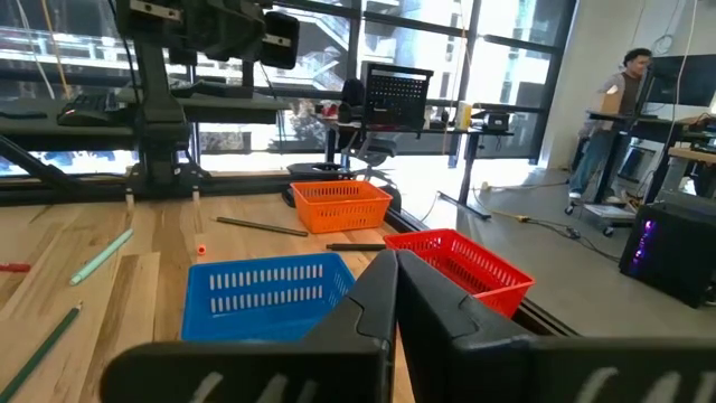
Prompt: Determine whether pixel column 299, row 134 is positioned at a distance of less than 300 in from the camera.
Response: yes

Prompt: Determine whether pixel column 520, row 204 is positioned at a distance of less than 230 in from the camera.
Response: yes

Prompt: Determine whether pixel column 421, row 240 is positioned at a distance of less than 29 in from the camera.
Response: yes

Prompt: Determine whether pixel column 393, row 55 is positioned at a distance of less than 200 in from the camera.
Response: yes

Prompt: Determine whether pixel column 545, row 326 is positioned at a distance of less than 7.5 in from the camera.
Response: no

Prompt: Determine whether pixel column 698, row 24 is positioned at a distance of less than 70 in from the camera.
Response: no

